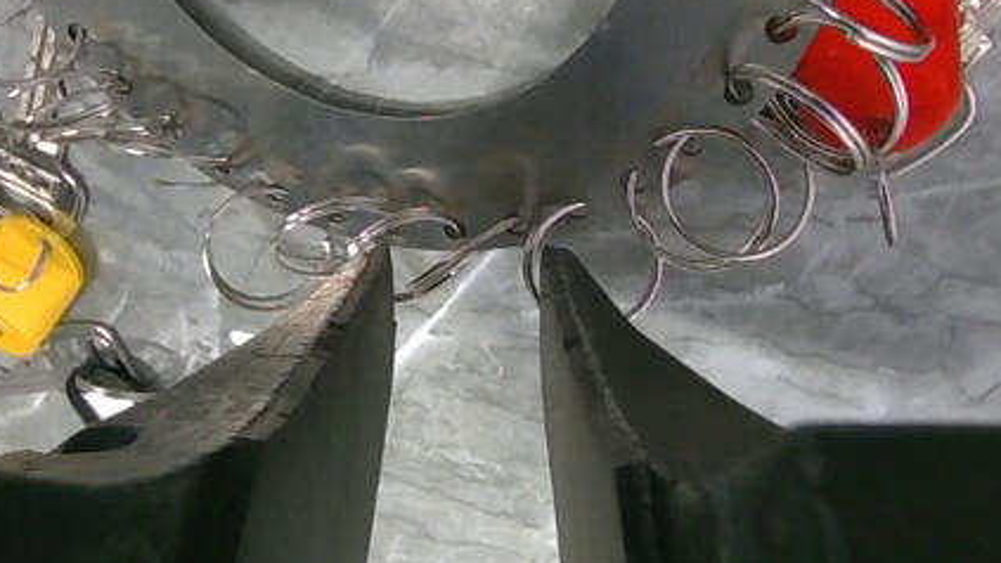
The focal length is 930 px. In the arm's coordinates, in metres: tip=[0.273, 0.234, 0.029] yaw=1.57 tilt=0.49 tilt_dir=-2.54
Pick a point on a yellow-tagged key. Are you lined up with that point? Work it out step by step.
Yellow-tagged key: at (22, 282)
Spot straight below the gripper: (490, 223)
Offset right in the image ≈ -0.100 m
Offset up in the image ≈ -0.027 m
Image right, in the arm's axes = (cos(yaw), sin(yaw)) = (cos(1.57), sin(1.57)) = (0.001, 1.000)
Image up, in the arm's axes = (-sin(yaw), cos(yaw)) = (-1.000, 0.001)
Move = offset right × image right + offset up × image up = -0.100 × (0.001, 1.000) + (-0.027) × (-1.000, 0.001) = (0.027, -0.100) m
New position = tip + move = (0.273, 0.234) + (0.027, -0.100) = (0.300, 0.134) m
Length of the move = √(0.027² + (-0.100)²) = 0.104 m
Lined up (within 0.02 m)? 0.104 ≥ 0.02, so no
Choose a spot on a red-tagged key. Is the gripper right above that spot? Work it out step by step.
Red-tagged key: at (838, 69)
Spot straight below the gripper: (490, 223)
Offset right in the image ≈ 0.052 m
Offset up in the image ≈ 0.035 m
Image right, in the arm's axes = (cos(yaw), sin(yaw)) = (cos(1.57), sin(1.57)) = (0.001, 1.000)
Image up, in the arm's axes = (-sin(yaw), cos(yaw)) = (-1.000, 0.001)
Move = offset right × image right + offset up × image up = 0.052 × (0.001, 1.000) + 0.035 × (-1.000, 0.001) = (-0.035, 0.052) m
New position = tip + move = (0.273, 0.234) + (-0.035, 0.052) = (0.238, 0.286) m
Length of the move = √((-0.035)² + 0.052²) = 0.063 m
Lined up (within 0.02 m)? 0.063 ≥ 0.02, so no
